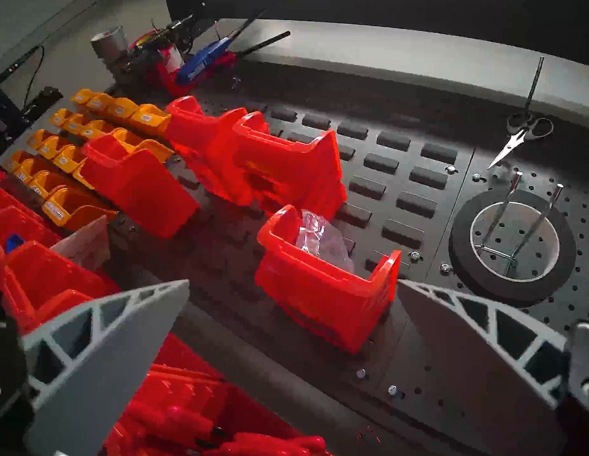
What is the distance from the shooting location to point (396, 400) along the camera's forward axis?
30.5 centimetres

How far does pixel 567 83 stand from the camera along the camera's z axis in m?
0.600

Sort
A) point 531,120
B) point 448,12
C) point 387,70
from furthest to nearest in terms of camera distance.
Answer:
1. point 387,70
2. point 448,12
3. point 531,120

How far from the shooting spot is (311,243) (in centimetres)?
27.3

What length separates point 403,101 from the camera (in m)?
0.524

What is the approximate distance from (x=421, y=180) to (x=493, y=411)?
1.325ft

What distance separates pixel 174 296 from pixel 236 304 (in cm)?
31.2

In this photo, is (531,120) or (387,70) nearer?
(531,120)

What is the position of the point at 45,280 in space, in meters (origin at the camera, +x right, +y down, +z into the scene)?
(-0.271, 0.060, 0.305)

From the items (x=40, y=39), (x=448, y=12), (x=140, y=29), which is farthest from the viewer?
(x=40, y=39)

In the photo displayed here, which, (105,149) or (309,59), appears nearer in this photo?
(105,149)

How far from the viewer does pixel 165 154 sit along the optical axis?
555 millimetres

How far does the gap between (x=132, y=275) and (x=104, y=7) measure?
2415mm

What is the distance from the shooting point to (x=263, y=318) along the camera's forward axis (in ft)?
1.253

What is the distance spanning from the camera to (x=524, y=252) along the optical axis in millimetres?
347

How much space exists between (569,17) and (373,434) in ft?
2.399

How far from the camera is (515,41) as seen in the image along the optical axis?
52.0 centimetres

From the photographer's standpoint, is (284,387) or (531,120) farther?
(531,120)

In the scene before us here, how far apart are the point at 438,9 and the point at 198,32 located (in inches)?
30.92

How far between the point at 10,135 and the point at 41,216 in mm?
236

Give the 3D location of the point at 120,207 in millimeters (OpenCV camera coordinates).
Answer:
(-225, -25, 382)

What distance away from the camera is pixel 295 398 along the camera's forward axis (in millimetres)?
331

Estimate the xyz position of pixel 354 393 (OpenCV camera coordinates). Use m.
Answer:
(0.063, 0.175, 0.320)
